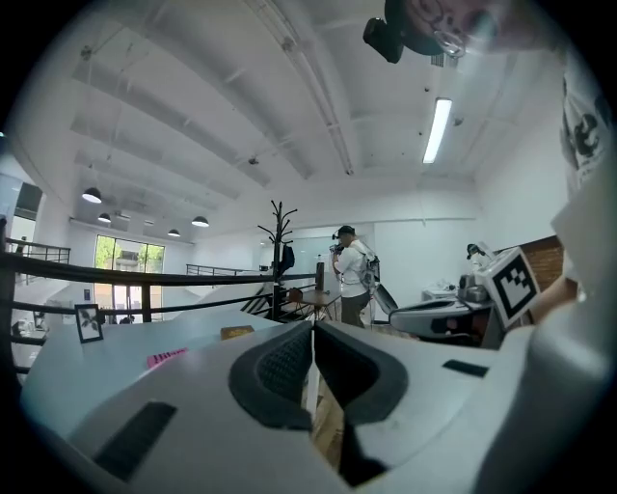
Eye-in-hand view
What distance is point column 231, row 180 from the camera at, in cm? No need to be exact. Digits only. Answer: 388
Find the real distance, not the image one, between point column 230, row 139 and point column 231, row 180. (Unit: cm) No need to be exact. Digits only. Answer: 158
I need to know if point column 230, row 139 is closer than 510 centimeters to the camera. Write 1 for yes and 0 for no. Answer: 1
